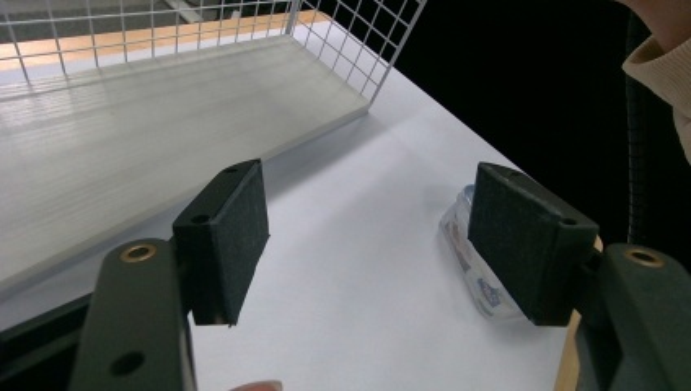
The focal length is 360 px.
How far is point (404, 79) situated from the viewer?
0.546m

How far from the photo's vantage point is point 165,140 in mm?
286

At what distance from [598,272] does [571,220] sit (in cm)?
1.2

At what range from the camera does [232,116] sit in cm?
33.3

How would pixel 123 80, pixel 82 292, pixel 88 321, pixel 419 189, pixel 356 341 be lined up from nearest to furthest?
pixel 88 321 → pixel 82 292 → pixel 356 341 → pixel 123 80 → pixel 419 189

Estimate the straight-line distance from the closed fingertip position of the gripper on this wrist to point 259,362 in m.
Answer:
0.172

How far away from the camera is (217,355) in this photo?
0.218 metres

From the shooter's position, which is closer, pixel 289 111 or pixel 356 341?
pixel 356 341

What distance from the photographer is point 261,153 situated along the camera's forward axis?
12.51 inches

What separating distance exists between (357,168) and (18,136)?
27.3cm

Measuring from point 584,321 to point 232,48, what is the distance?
1.386 feet

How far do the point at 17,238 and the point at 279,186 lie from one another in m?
0.179

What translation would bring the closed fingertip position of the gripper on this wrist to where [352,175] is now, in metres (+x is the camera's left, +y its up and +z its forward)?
(-0.003, 0.017, 0.259)

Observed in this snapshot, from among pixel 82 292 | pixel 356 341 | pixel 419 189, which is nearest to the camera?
pixel 82 292

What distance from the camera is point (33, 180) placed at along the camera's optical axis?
8.97 inches

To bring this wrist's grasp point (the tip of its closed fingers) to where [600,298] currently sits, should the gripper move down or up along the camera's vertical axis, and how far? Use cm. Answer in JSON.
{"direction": "down", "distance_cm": 2.5}

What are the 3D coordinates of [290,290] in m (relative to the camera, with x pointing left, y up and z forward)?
(0.041, -0.071, 0.263)

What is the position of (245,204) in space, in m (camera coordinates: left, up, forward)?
(0.026, -0.002, 0.093)

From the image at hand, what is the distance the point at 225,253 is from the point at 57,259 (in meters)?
0.195

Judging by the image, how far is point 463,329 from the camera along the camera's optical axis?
11.80 inches

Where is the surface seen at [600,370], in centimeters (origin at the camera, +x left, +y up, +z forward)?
(-4.7, -3.3, 6.5)

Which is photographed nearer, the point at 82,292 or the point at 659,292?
the point at 659,292

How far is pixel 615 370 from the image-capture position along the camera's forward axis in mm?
63

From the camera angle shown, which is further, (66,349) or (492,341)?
(492,341)

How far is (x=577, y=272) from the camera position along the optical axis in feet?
0.252

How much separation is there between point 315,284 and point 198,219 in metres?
0.207

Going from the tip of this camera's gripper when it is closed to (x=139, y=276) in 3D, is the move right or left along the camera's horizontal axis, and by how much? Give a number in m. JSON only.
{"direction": "left", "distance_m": 0.043}
